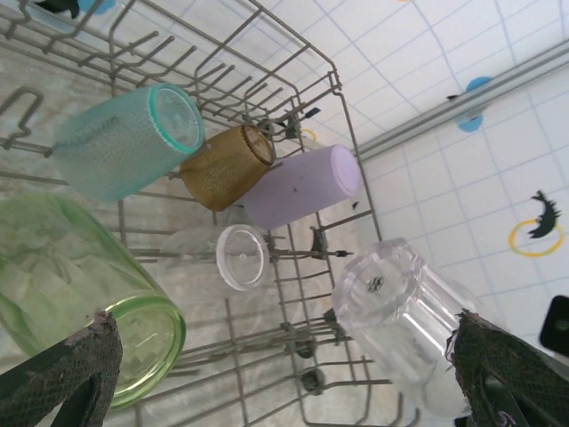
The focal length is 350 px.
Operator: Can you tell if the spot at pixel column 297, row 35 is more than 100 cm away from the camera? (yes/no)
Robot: no
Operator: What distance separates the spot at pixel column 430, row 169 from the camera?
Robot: 74.4 cm
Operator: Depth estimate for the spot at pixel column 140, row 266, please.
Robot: 20.4 cm
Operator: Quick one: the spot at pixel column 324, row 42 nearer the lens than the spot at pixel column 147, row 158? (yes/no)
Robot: no
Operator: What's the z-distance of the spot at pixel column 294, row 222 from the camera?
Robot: 57.8 cm
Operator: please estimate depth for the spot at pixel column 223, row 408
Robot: 36.6 cm
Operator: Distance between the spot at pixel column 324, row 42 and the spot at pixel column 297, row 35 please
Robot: 8.7 cm
